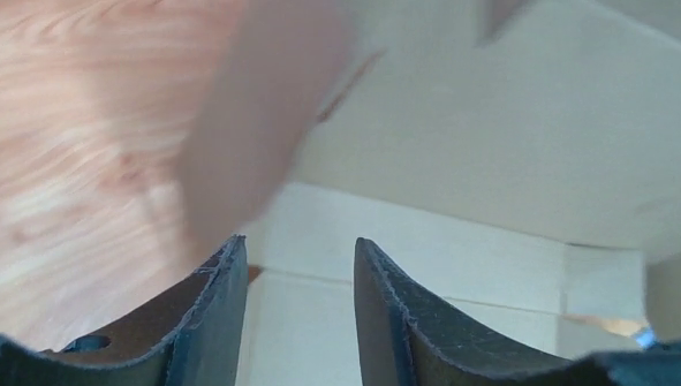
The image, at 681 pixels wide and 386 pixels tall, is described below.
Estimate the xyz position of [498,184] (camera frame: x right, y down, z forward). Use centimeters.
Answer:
(10.2, -0.5, 33.2)

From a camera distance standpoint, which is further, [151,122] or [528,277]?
[528,277]

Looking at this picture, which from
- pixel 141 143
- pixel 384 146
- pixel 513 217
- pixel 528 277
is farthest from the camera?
pixel 528 277

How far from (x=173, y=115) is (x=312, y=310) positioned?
0.16 m

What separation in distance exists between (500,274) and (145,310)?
1.141ft

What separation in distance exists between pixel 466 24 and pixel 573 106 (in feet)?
0.28

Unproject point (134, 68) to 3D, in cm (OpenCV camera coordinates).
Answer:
(-13.9, -8.3, 32.3)

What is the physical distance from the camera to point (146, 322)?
81 millimetres

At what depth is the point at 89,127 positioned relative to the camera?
1.012 ft

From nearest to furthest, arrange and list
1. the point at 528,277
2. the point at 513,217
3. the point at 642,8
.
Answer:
1. the point at 642,8
2. the point at 513,217
3. the point at 528,277

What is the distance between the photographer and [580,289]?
41.8 cm

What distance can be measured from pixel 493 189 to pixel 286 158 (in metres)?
0.19

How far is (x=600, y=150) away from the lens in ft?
0.97

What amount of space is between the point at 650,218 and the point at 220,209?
30.8 cm

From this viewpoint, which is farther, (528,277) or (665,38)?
(528,277)

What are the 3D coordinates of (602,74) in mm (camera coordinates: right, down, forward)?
(120, -55, 237)

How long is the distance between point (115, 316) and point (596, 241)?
1.177 feet

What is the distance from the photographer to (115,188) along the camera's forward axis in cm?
31.0

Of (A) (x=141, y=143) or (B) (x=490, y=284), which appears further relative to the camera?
(B) (x=490, y=284)

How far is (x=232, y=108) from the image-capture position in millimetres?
219

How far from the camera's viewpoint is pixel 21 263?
28.6 cm

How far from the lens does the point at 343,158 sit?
0.985 feet

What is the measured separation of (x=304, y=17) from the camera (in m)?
0.16
